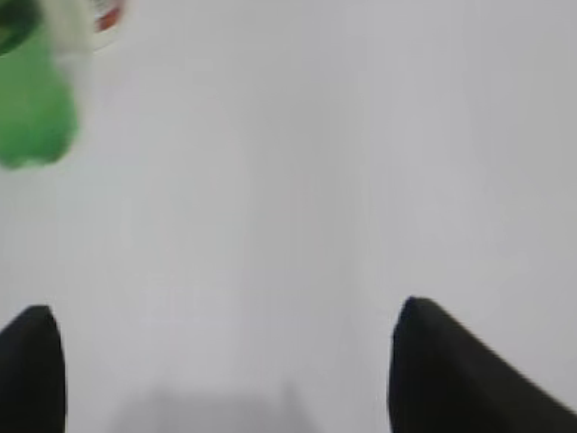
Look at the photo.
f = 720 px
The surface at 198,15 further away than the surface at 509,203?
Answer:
Yep.
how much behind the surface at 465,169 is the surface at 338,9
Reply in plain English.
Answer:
6.6 centimetres behind.
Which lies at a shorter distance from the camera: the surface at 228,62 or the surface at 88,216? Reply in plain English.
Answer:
The surface at 88,216, by the look of it.
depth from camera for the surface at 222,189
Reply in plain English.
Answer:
The camera is 39.7 centimetres from the surface at 222,189.
